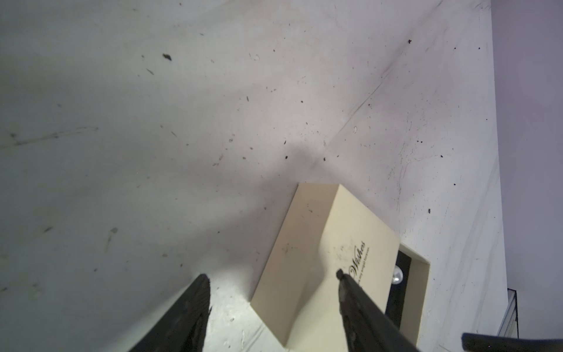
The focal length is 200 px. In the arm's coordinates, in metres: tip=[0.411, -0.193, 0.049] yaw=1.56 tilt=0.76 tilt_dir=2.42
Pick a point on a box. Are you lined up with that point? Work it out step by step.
Box: pixel (333, 236)
Going straight down, the gripper lands at: (251, 265)
Error right in the picture ~ 0.031 m
Error up in the picture ~ 0.019 m
Picture right, in the arm's axes = (cos(yaw), sin(yaw)) = (cos(1.56), sin(1.56)) = (0.011, 1.000)
Picture up, in the arm's axes = (-sin(yaw), cos(yaw)) = (-1.000, 0.011)
Move = error right * picture right + error up * picture up = 0.031 * (0.011, 1.000) + 0.019 * (-1.000, 0.011) = (-0.019, 0.031) m
Target = tip + move = (0.411, -0.193) + (-0.019, 0.031) = (0.392, -0.162) m
Length of the move = sqrt((-0.019)**2 + 0.031**2) = 0.036 m
Lined up (within 0.02 m)? 0.036 >= 0.02, so no
